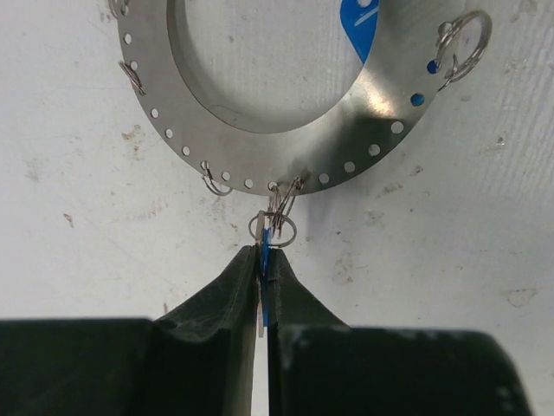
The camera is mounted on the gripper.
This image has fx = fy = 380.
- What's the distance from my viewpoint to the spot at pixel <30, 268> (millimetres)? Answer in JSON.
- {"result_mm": 309}
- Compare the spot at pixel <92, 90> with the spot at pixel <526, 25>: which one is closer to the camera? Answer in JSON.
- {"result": "spot at pixel <526, 25>"}
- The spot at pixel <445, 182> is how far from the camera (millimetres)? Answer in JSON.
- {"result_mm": 156}
